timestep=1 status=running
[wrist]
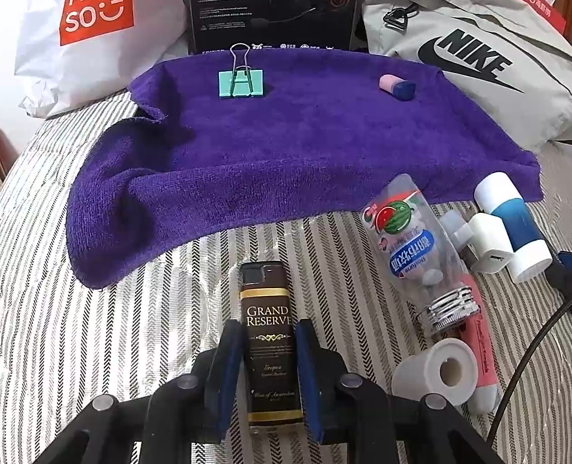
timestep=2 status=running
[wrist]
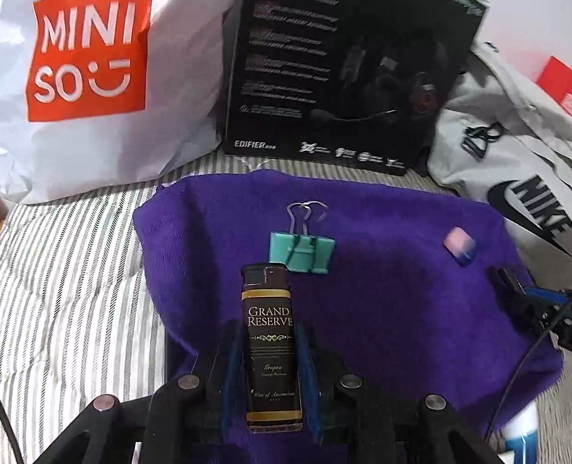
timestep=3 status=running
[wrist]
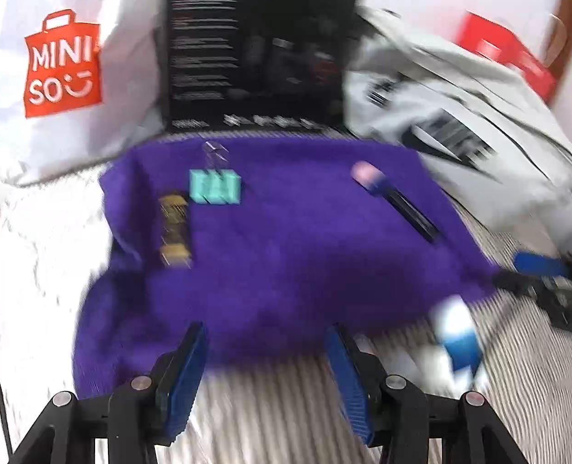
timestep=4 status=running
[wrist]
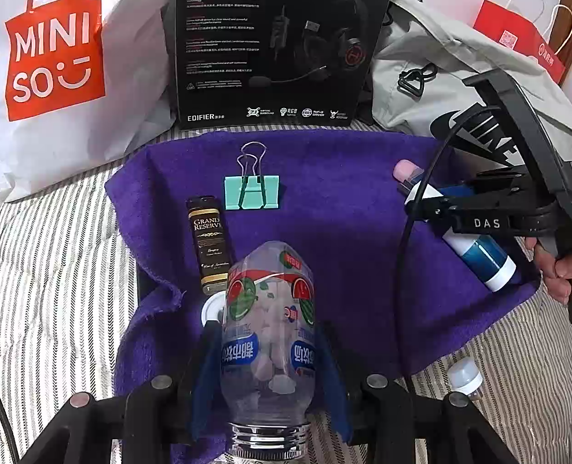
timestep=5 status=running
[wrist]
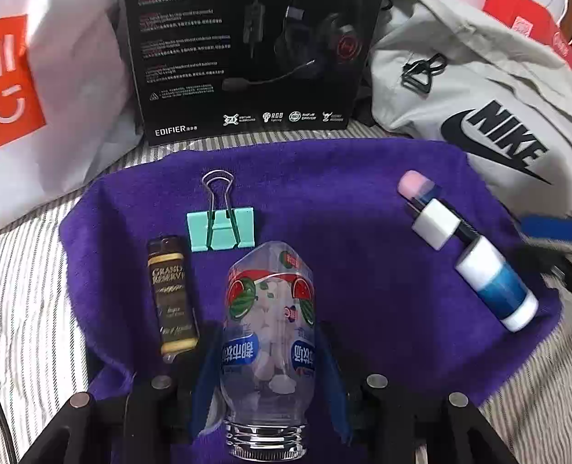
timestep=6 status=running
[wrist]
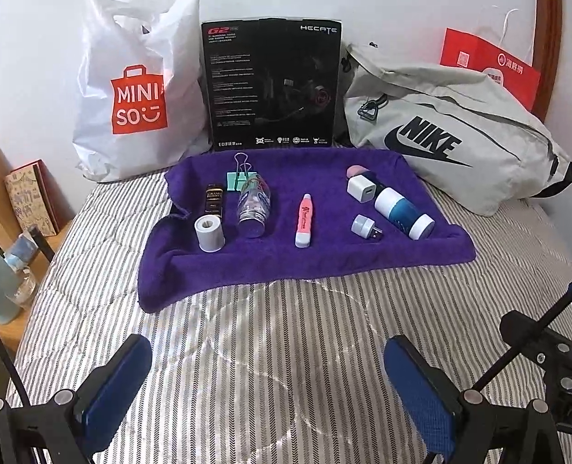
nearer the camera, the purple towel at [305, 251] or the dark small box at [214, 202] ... the purple towel
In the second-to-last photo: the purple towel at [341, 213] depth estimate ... 0.214m
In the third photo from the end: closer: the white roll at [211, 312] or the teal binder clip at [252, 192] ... the white roll
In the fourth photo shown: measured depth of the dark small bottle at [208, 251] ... 0.182m
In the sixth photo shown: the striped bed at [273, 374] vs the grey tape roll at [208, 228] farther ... the grey tape roll
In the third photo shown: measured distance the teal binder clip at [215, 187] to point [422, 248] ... 0.215m
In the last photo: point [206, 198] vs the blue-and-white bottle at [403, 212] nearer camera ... the blue-and-white bottle at [403, 212]
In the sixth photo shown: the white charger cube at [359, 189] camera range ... 0.364m
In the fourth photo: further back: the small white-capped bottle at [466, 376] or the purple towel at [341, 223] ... the purple towel
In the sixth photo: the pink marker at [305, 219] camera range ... 0.330m
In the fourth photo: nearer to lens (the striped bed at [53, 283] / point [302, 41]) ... the striped bed at [53, 283]
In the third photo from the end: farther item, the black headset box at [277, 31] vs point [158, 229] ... the black headset box at [277, 31]
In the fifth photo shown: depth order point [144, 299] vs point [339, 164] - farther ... point [339, 164]
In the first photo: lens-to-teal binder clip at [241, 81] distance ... 0.238m
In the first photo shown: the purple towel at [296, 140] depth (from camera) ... 0.204m
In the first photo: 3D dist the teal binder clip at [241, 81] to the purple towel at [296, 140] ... 0.096m
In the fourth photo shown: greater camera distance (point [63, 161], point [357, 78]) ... point [357, 78]
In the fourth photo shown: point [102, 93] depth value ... 0.161m
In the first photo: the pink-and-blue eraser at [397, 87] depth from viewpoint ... 0.263m
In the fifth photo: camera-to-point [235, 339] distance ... 0.092m
